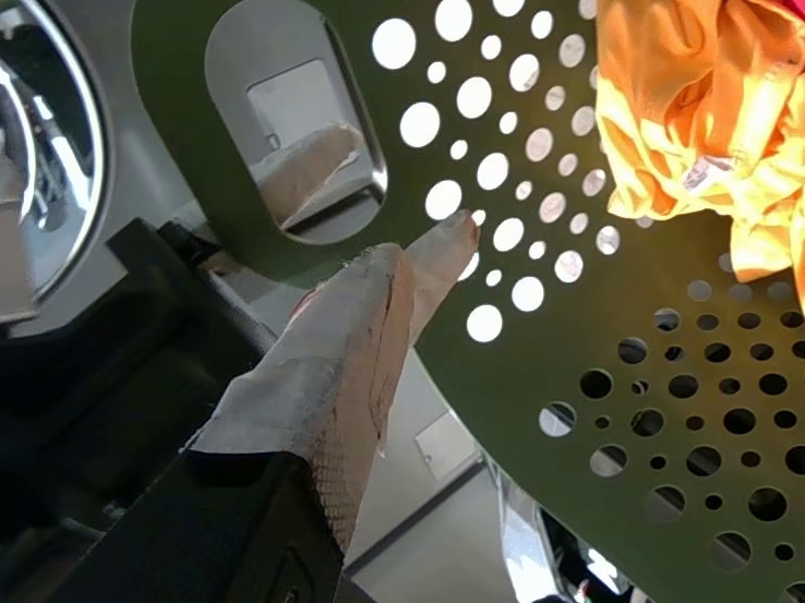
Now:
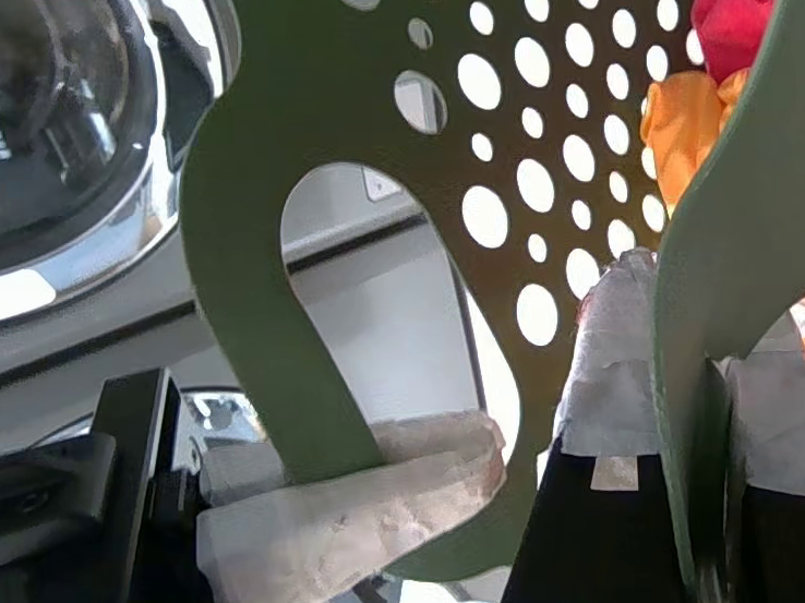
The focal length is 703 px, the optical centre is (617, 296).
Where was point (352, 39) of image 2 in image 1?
out of view
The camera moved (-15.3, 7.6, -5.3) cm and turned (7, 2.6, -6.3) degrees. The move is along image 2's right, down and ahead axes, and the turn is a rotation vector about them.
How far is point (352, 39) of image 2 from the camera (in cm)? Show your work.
In image 1: out of view, so can't triangulate
Estimated depth: about 17.6 cm
